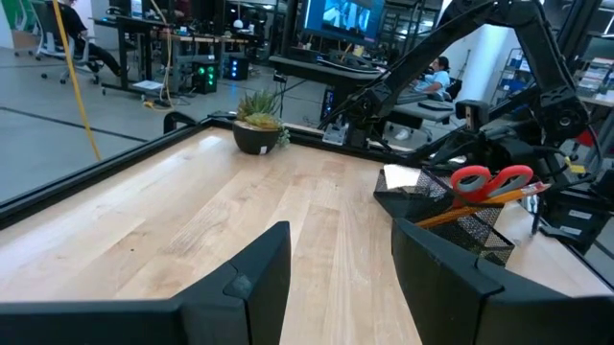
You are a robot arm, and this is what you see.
Input: What's the small potted plant's width?
A. 5.4 cm
B. 9.4 cm
C. 16.4 cm
Output: B.
